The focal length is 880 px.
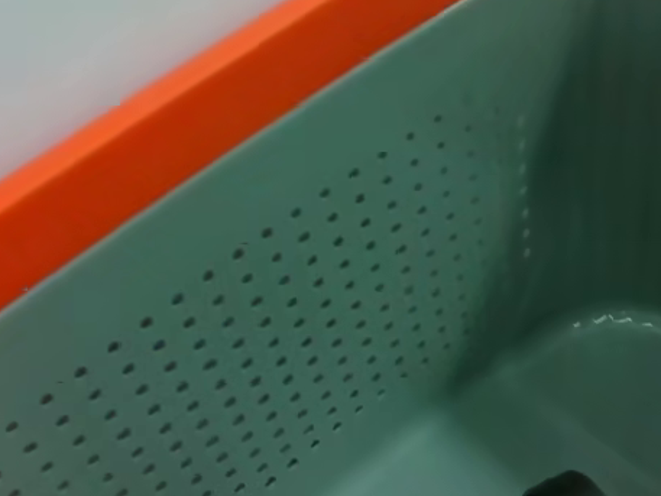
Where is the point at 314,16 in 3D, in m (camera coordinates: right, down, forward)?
(-0.004, -0.054, 0.210)

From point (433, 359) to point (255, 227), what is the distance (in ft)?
0.393

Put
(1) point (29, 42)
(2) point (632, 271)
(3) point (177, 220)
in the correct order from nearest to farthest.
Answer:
(1) point (29, 42), (3) point (177, 220), (2) point (632, 271)

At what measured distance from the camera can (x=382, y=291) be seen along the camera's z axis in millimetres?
284

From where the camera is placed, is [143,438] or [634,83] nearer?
[143,438]

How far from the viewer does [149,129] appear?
196 mm

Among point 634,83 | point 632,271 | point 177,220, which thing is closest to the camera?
point 177,220

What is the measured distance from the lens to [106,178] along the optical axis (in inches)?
7.65

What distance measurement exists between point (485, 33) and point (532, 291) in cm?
12.4

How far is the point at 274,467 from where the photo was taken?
0.972 ft

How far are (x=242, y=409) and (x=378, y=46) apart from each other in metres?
0.116

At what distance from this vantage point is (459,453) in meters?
0.335

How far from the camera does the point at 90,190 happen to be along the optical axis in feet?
0.634

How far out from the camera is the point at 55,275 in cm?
19.8

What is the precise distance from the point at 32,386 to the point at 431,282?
0.140 m

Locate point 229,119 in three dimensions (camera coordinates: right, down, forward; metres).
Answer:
(-0.024, -0.030, 0.208)

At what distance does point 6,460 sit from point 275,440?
0.096 metres

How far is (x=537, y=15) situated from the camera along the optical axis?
0.257 meters

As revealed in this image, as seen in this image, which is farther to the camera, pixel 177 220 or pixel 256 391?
pixel 256 391

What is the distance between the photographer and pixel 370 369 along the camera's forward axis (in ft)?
0.996

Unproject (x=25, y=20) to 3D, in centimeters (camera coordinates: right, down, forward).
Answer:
(-6.4, -4.8, 18.5)

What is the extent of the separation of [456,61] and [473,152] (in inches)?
1.42

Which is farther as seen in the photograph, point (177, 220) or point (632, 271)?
point (632, 271)
